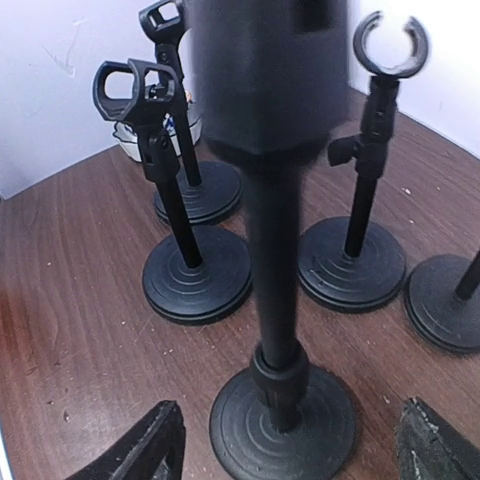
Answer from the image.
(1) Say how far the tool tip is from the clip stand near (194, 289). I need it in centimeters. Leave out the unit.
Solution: 21.8
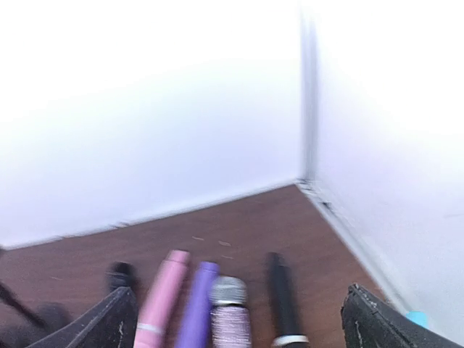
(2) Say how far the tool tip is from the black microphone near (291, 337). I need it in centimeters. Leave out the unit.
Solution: 24.4
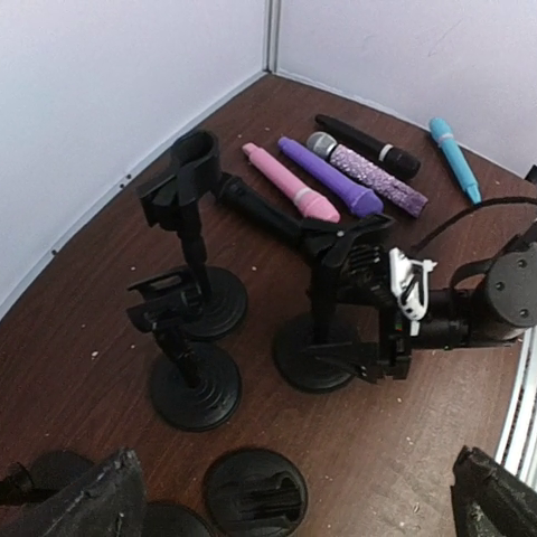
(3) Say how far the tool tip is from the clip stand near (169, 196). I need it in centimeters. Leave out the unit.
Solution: 24.9
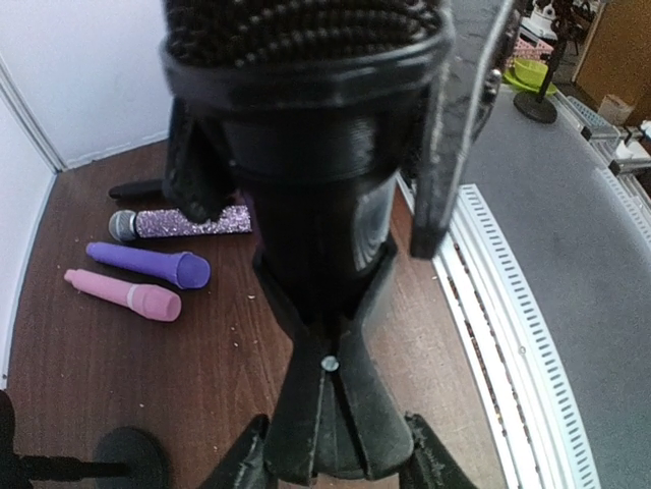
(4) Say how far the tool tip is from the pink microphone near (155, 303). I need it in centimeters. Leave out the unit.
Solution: 37.6
